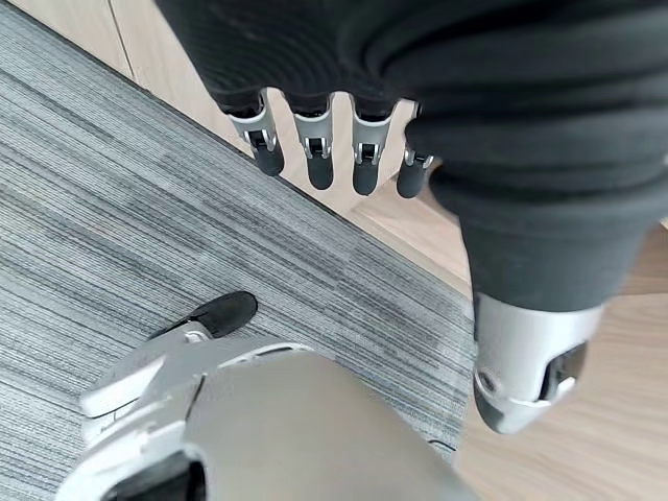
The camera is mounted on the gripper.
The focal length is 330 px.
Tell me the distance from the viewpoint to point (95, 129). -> Approx. 21.6 inches.
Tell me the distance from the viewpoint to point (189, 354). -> Approx. 8.3 inches.
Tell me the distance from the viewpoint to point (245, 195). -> Approx. 24.7 inches.
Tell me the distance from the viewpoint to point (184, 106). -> Approx. 22.4 inches.
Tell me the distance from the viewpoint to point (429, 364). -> Approx. 28.5 inches.
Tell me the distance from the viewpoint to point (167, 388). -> Approx. 6.3 inches.
